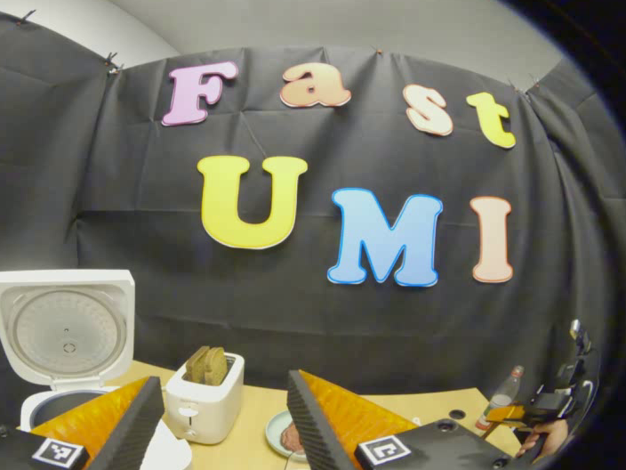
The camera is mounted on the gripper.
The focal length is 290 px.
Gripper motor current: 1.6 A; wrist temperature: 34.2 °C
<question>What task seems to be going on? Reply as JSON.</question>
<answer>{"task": "unclear, possibly handling food on a table with kitchen appliances"}</answer>
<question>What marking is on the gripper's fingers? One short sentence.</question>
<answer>There are black-and-white square tags at the base of the fingers.</answer>
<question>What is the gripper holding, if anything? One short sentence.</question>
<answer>The gripper is open and doesn't appear to be holding anything.</answer>
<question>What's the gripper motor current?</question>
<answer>It's 1.6 A.</answer>
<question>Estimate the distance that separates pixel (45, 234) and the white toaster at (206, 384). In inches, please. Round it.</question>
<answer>33 inches</answer>
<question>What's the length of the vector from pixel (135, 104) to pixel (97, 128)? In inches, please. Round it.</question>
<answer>9 inches</answer>
